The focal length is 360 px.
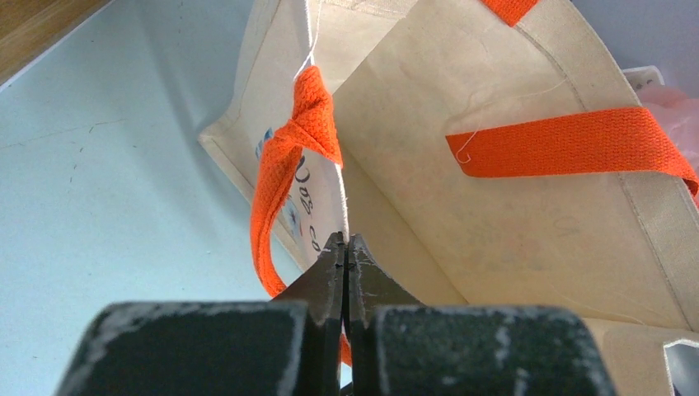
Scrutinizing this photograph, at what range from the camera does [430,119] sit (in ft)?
1.010

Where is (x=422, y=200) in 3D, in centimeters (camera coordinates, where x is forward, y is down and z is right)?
(36.8, 0.3, 7.3)

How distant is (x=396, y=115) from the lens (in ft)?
1.070

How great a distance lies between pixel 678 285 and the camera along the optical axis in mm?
226

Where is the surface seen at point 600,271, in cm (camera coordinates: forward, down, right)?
(26.1, 5.4, 18.4)

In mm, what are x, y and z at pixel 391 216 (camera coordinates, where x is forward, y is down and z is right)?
(398, 20, 44)

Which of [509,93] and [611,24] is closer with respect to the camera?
[509,93]

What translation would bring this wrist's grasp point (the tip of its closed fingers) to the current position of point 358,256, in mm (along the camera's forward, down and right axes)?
(-35, 0, 4)

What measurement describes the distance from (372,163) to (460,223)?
0.110 m

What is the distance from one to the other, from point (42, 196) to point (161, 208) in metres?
0.084

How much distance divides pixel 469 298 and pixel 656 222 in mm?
205

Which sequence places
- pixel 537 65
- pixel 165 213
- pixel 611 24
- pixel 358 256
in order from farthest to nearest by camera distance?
1. pixel 611 24
2. pixel 165 213
3. pixel 537 65
4. pixel 358 256

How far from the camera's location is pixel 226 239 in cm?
33.1

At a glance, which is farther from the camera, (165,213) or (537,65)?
(165,213)

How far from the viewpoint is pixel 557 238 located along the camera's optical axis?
0.278m

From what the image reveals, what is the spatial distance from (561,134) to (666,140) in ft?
0.179

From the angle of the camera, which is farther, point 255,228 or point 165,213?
point 165,213

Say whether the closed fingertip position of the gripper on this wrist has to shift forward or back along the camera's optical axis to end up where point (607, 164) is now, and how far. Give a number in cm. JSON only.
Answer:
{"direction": "forward", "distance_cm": 7.3}

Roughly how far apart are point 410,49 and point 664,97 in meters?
0.551

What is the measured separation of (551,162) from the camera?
0.819ft

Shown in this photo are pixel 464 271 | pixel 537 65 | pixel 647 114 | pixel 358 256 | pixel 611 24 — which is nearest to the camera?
pixel 358 256

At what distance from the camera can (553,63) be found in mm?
229

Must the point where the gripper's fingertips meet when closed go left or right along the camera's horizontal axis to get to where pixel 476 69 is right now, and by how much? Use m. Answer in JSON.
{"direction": "right", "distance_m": 0.093}

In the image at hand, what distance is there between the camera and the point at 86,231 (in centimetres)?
28.6

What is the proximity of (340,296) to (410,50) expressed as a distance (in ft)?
0.795

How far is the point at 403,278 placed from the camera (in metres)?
0.393

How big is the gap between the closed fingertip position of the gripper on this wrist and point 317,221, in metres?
0.020
